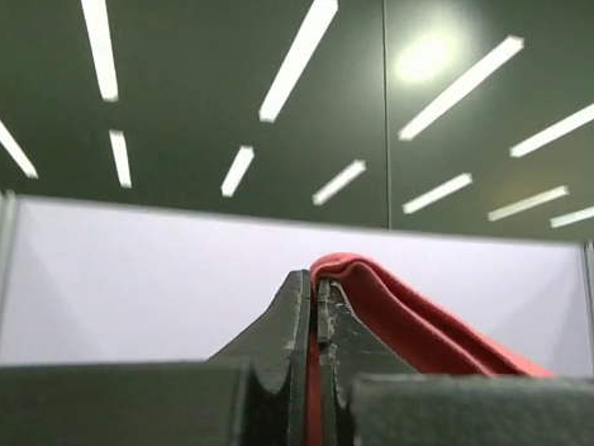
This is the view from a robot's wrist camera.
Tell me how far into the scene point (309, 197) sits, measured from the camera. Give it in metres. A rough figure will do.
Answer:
1.60 m
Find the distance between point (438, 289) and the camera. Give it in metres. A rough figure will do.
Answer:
0.99 m
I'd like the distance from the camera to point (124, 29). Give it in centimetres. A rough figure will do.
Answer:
121 cm
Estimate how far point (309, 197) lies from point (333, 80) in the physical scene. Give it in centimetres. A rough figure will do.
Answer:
42 cm
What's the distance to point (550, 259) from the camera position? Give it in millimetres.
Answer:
1075 mm
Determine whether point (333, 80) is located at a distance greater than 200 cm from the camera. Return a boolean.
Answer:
False
